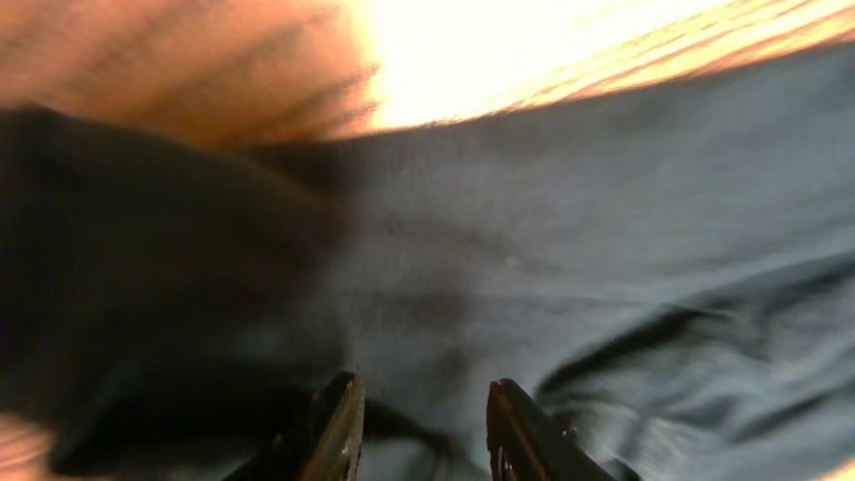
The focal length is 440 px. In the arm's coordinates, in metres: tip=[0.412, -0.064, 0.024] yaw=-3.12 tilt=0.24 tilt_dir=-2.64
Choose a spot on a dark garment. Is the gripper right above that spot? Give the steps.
Dark garment: at (589, 247)
Going straight down, the gripper lands at: (406, 334)
Gap right in the picture ≈ 0.053 m
Gap up in the picture ≈ 0.021 m
Picture right, in the arm's axes = (cos(yaw), sin(yaw)) = (cos(-3.12), sin(-3.12)) = (-1.000, -0.022)
Picture up, in the arm's axes = (-sin(yaw), cos(yaw)) = (0.022, -1.000)
Move = gap right × picture right + gap up × picture up = 0.053 × (-1.000, -0.022) + 0.021 × (0.022, -1.000) = (-0.053, -0.022) m
Goal = tip + move = (0.412, -0.064) + (-0.053, -0.022) = (0.359, -0.086) m
Length of the move = √((-0.053)² + (-0.022)²) = 0.057 m
Lined up (within 0.02 m)? 0.057 ≥ 0.02, so no
